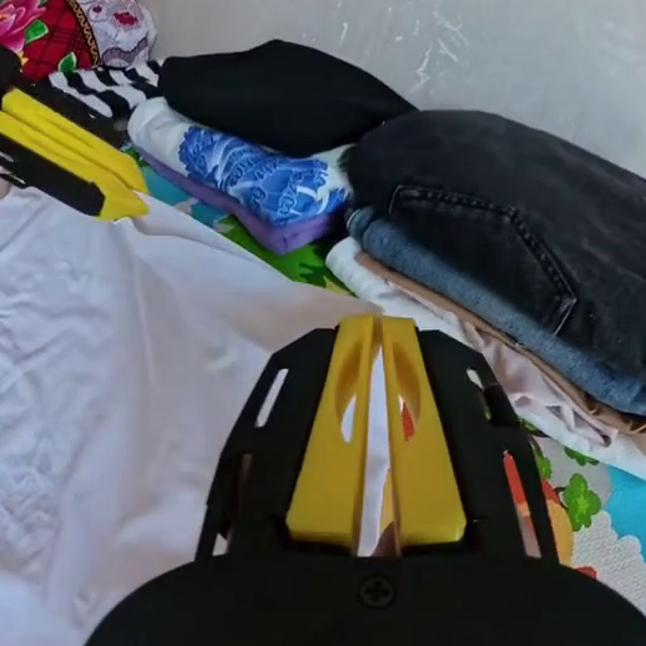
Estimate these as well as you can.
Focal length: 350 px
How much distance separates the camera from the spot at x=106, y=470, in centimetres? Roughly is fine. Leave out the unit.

24

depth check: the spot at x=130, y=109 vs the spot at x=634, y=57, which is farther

spot at x=130, y=109

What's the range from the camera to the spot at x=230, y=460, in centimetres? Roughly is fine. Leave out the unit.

7

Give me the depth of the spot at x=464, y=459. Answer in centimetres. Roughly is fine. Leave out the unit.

7

